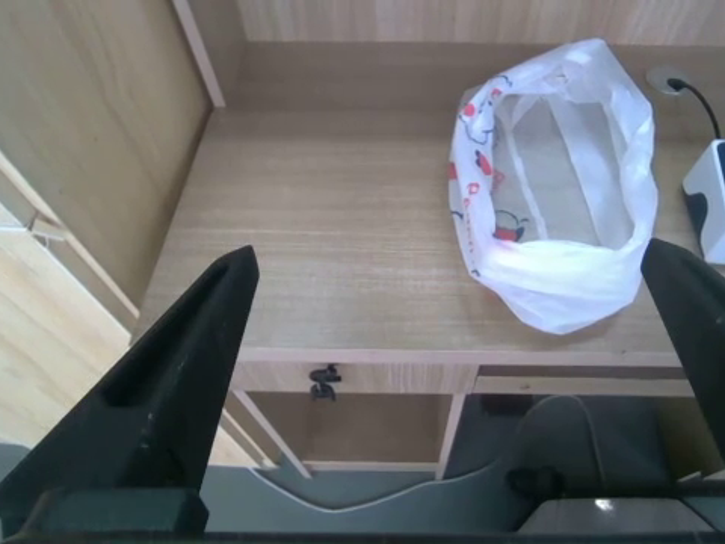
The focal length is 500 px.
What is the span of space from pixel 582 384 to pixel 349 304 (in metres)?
0.27

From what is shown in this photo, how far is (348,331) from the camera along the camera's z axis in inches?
17.35

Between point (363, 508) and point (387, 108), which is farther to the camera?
point (363, 508)

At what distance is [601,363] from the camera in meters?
0.43

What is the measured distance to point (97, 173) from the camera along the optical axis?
44.3 cm

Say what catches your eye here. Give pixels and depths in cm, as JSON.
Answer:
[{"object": "bag", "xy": [553, 182], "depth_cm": 52.4}]

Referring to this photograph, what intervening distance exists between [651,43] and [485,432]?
776 mm

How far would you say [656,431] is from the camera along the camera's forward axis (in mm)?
1030

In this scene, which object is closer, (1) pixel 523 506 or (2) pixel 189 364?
(2) pixel 189 364

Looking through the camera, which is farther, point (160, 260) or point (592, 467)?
point (592, 467)

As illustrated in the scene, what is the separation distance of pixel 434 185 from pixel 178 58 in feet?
0.99

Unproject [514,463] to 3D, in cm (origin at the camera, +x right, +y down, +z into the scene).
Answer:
(31.2, 39.6, 101.5)

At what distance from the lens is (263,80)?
0.65 metres

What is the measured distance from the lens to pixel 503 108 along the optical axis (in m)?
0.55

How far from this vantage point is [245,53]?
2.252ft

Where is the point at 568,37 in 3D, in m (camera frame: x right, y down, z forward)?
(0.274, -0.313, 0.659)

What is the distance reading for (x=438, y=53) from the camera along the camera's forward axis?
67.0 cm

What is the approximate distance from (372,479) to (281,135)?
0.73 meters
